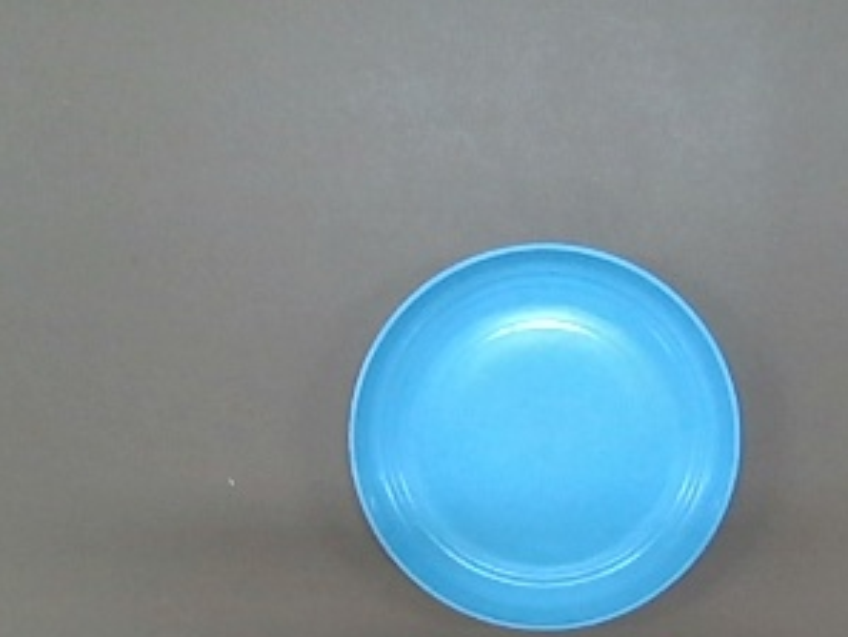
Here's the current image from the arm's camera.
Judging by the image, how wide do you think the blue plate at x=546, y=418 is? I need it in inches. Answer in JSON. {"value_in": 7.7}
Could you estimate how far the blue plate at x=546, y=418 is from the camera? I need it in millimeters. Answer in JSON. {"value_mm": 574}
